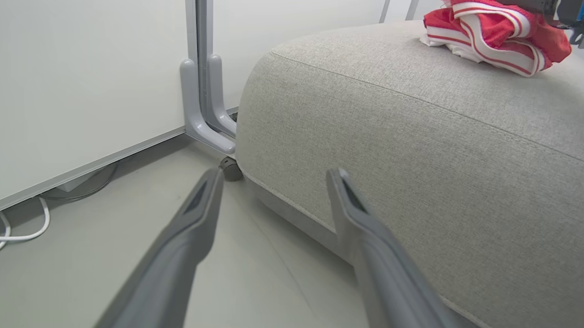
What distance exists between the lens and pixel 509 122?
27.0 cm

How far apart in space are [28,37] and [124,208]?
0.332 m

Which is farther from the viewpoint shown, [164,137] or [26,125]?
[164,137]

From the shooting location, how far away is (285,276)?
484 millimetres

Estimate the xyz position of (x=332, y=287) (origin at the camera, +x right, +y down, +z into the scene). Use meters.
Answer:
(0.070, 0.213, 0.482)

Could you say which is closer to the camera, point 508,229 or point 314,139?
point 508,229

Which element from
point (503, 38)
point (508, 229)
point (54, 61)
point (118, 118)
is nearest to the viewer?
point (508, 229)

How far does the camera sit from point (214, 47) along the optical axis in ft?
2.153

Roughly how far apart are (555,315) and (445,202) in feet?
0.496

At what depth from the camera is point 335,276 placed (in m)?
0.498

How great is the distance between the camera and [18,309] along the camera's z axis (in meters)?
0.373

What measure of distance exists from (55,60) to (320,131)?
42.9 centimetres

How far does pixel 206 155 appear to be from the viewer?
723 mm

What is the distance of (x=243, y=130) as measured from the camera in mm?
470

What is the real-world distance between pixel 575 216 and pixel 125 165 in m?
0.772

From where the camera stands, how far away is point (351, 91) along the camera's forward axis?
1.104 ft

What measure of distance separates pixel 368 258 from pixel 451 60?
377 mm

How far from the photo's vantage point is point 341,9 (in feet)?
3.438

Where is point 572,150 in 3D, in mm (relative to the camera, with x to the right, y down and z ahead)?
(255, -12, 245)

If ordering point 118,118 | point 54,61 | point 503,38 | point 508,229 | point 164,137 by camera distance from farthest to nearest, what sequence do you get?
1. point 164,137
2. point 118,118
3. point 54,61
4. point 503,38
5. point 508,229

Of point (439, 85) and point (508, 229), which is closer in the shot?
point (508, 229)

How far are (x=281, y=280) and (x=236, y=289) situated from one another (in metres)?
0.078

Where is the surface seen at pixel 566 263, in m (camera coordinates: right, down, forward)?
(0.251, 0.092, 0.248)
